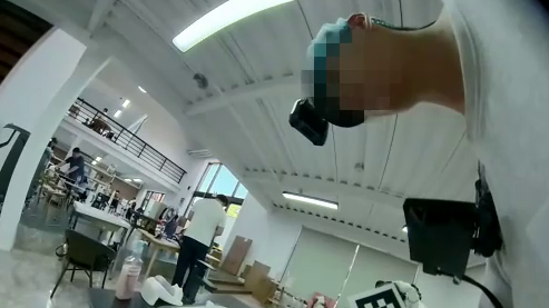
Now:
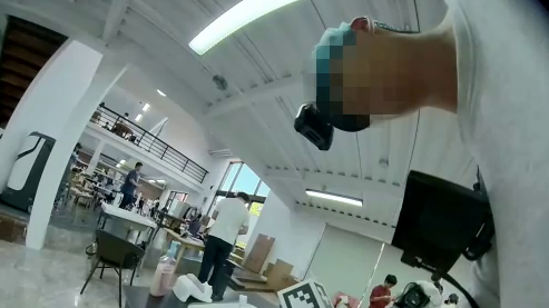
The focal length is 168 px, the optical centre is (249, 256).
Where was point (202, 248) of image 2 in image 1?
[177, 250]
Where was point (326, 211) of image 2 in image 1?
[303, 214]
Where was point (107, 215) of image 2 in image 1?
[79, 214]
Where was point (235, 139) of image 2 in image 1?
[214, 140]
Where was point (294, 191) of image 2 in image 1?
[272, 194]
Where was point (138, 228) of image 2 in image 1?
[111, 228]
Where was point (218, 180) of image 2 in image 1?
[196, 181]
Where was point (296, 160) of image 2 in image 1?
[274, 163]
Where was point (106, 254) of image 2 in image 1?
[76, 255]
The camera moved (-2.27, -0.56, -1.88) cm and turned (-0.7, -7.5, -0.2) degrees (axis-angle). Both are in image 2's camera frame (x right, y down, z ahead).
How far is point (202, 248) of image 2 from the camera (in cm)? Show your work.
In image 1: (177, 250)
Lens distortion: small
Without the rotation = (177, 250) rotated by (0.7, 7.5, 0.2) degrees = (202, 248)
Parallax in x = 202 - 202 = 0 px, too small to triangulate
Estimated depth ≈ 239.2 cm
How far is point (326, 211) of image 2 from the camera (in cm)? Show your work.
In image 1: (303, 214)
Lens distortion: too large to triangulate
Estimated depth ≈ 429.6 cm
